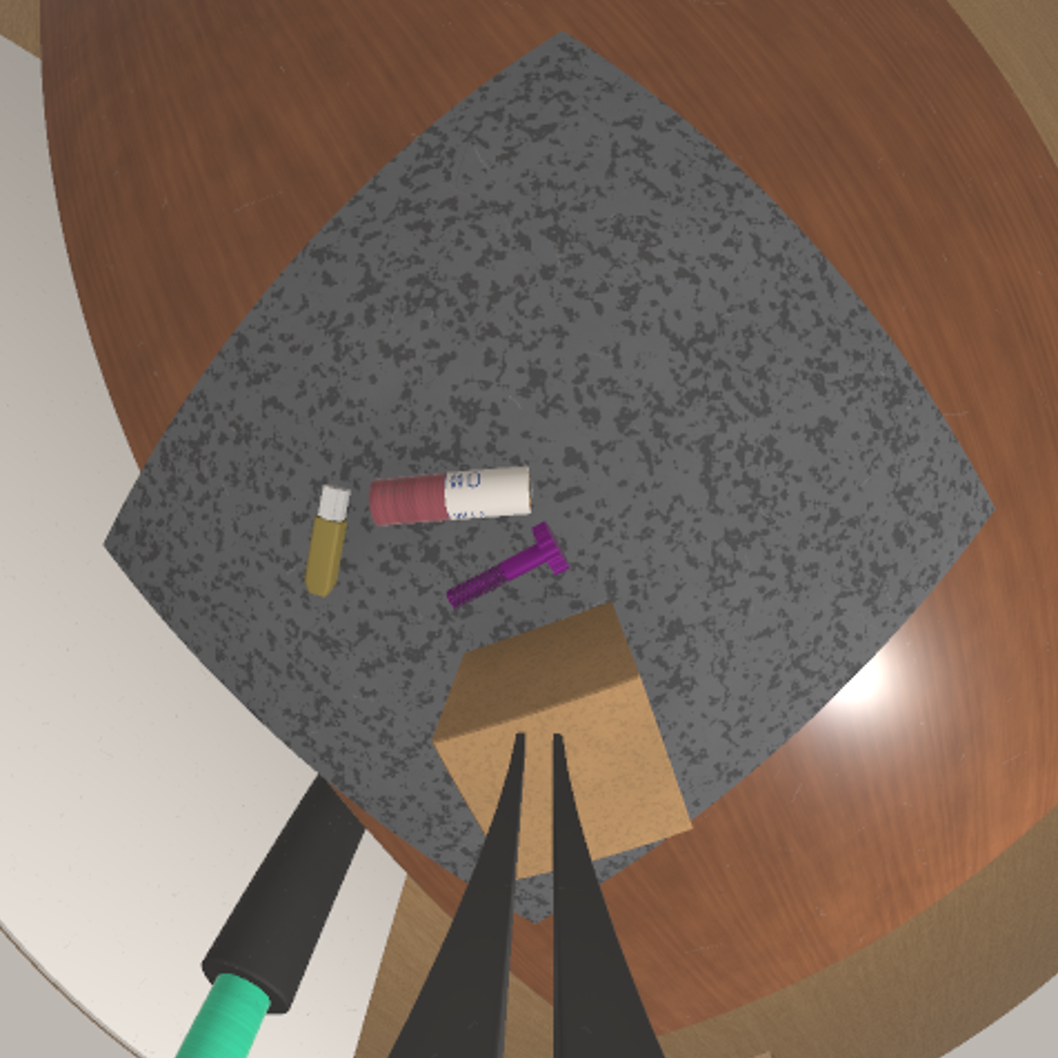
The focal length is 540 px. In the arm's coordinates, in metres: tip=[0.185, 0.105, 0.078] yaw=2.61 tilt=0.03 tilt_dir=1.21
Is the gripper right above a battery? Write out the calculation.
Battery: pixel (452, 496)
Spot straight below the gripper: (543, 585)
Error right in the image ≈ -0.040 m
Error up in the image ≈ 0.043 m
Image right, in the arm's axes = (cos(yaw), sin(yaw)) = (cos(2.61), sin(2.61)) = (-0.862, 0.507)
Image up, in the arm's axes = (-sin(yaw), cos(yaw)) = (-0.507, -0.862)
Move = error right · image right + error up · image up = -0.040 · (-0.862, 0.507) + 0.043 · (-0.507, -0.862) = (0.013, -0.057) m
Goal = tip + move = (0.185, 0.105) + (0.013, -0.057) = (0.198, 0.048) m
Distance to move = √(0.013² + (-0.057)²) = 0.058 m
Lined up (within 0.02 m)? 0.058 ≥ 0.02, so no
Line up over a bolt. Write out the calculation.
Bolt: pixel (512, 567)
Spot straight below the gripper: (543, 585)
Error right in the image ≈ -0.014 m
Error up in the image ≈ 0.012 m
Image right, in the arm's axes = (cos(yaw), sin(yaw)) = (cos(2.61), sin(2.61)) = (-0.862, 0.507)
Image up, in the arm's axes = (-sin(yaw), cos(yaw)) = (-0.507, -0.862)
Move = error right · image right + error up · image up = -0.014 · (-0.862, 0.507) + 0.012 · (-0.507, -0.862) = (0.006, -0.017) m
Goal = tip + move = (0.185, 0.105) + (0.006, -0.017) = (0.191, 0.088) m
Distance to move = √(0.006² + (-0.017)²) = 0.018 m
Lined up before moving (within 0.02 m)? 0.018 < 0.02, so yes
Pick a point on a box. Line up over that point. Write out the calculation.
Box: pixel (594, 719)
Spot straight below the gripper: (543, 585)
Error right in the image ≈ 0.020 m
Error up in the image ≈ -0.023 m
Image right, in the arm's axes = (cos(yaw), sin(yaw)) = (cos(2.61), sin(2.61)) = (-0.862, 0.507)
Image up, in the arm's axes = (-sin(yaw), cos(yaw)) = (-0.507, -0.862)
Move = error right · image right + error up · image up = 0.020 · (-0.862, 0.507) + (-0.023) · (-0.507, -0.862) = (-0.006, 0.030) m
Goal = tip + move = (0.185, 0.105) + (-0.006, 0.030) = (0.179, 0.135) m
Distance to move = √((-0.006)² + 0.030²) = 0.031 m
Lined up before moving (within 0.02 m)? 0.031 ≥ 0.02, so no
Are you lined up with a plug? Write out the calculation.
Plug: pixel (327, 541)
Spot straight below the gripper: (543, 585)
Error right in the image ≈ -0.101 m
Error up in the image ≈ 0.020 m
Image right, in the arm's axes = (cos(yaw), sin(yaw)) = (cos(2.61), sin(2.61)) = (-0.862, 0.507)
Image up, in the arm's axes = (-sin(yaw), cos(yaw)) = (-0.507, -0.862)
Move = error right · image right + error up · image up = -0.101 · (-0.862, 0.507) + 0.020 · (-0.507, -0.862) = (0.077, -0.068) m
Goal = tip + move = (0.185, 0.105) + (0.077, -0.068) = (0.262, 0.037) m
Distance to move = √(0.077² + (-0.068)²) = 0.103 m
Lined up (within 0.02 m)? 0.103 ≥ 0.02, so no
